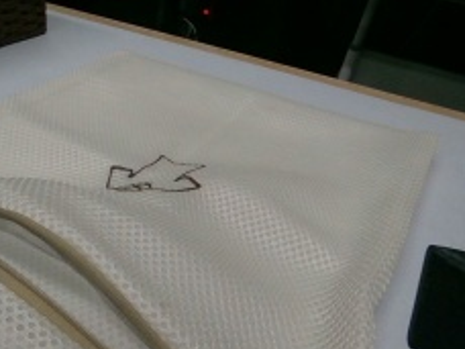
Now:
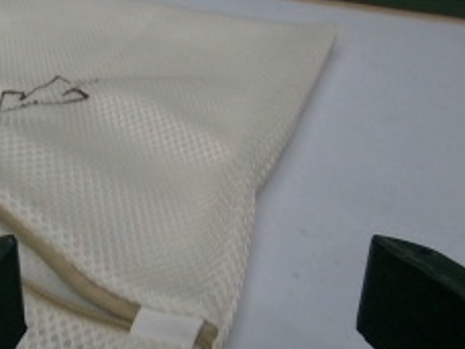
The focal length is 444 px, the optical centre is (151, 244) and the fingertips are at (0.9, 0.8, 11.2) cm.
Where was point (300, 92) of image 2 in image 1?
[406, 205]
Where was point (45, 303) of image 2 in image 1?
out of view
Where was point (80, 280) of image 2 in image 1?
out of view
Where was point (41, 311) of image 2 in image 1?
out of view
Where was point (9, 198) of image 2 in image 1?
[139, 298]
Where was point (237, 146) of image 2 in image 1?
[349, 259]
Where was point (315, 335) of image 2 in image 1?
out of view
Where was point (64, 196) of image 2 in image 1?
[188, 299]
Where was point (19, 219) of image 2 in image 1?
[148, 320]
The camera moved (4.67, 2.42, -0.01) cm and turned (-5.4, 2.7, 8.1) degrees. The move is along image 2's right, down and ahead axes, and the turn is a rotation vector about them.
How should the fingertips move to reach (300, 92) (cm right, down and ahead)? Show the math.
Match in image 1: (406, 205)
Lens distortion: small
Without the rotation = (406, 205) rotated by (5.4, -2.7, -8.1) degrees = (372, 130)
Parallax in x = 372 - 300 = 72 px
Pixels from centre = 372 - 151 = 221 px
Depth = (focal length × move right - pixels from centre × move ahead) / parallax = (444 × 4.67 - 221 × (-0.01)) / 72 = (2073.48 - (-2.21)) / 72 = 2075.69 / 72 = 28.8 cm
Right of the camera = (x - centre x) × depth / focal length = (300 - 151) × 28.8 / 444 = 9.7 cm
Down from the camera = (y - centre y) × depth / focal length = (92 - 244) × 28.8 / 444 = -9.9 cm
Offset = (right, down, depth) - fingertips = (9.7, -9.9, 28.8) - (0.9, 0.8, 11.2) = (8.8, -10.7, 17.6) cm
Between the fingers? no
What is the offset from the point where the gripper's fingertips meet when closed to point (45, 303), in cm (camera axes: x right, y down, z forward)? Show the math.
Match in image 1: out of view, so can't triangulate
Depth by eye ≈ 16.4 cm
Right of the camera = (x - centre x) × depth / focal length = (45 - 151) × 16.4 / 444 = -3.9 cm
Down from the camera = (y - centre y) × depth / focal length = (303 - 244) × 16.4 / 444 = 2.2 cm
Offset = (right, down, depth) - fingertips = (-3.9, 2.2, 16.4) - (0.9, 0.8, 11.2) = (-4.8, 1.4, 5.2) cm
Between the fingers? no
